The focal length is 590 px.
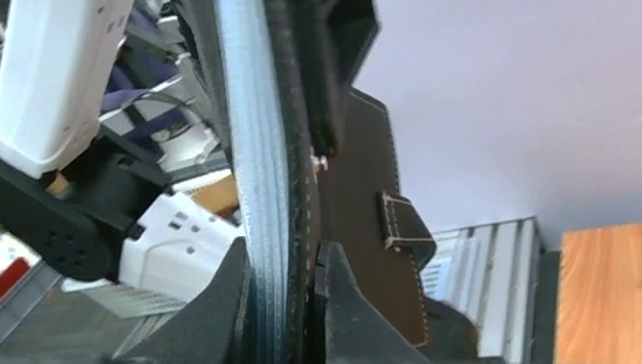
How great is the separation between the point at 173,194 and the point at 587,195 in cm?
45.4

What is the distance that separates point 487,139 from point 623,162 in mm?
139

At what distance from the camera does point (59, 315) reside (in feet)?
10.062

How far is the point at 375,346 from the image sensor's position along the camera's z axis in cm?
8.2

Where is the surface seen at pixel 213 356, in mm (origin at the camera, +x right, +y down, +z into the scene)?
(-14, 23, 76)

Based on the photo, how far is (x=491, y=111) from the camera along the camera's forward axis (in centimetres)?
63.1

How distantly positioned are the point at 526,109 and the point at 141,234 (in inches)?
16.35

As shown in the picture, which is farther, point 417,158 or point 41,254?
point 417,158

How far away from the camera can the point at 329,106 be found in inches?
5.57

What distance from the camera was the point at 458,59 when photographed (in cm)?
61.2

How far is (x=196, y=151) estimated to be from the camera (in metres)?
1.338

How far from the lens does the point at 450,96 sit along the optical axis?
63.8cm

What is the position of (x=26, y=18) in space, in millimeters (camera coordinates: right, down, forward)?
(-162, -90, 321)

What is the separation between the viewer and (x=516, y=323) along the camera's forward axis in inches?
22.54

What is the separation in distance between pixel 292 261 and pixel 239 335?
1.8 centimetres

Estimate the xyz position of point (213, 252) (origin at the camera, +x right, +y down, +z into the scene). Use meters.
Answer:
(-0.074, 0.048, 0.406)

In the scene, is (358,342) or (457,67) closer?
(358,342)

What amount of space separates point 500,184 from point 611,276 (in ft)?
0.525

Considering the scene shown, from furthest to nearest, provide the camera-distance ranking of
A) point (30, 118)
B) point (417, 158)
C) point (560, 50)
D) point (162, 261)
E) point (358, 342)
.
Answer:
point (417, 158)
point (560, 50)
point (162, 261)
point (30, 118)
point (358, 342)

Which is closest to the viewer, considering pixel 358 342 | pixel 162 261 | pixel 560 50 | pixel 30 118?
pixel 358 342

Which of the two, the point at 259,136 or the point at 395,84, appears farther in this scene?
the point at 395,84

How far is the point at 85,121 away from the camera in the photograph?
0.375m

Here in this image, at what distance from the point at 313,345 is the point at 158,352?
0.068 ft
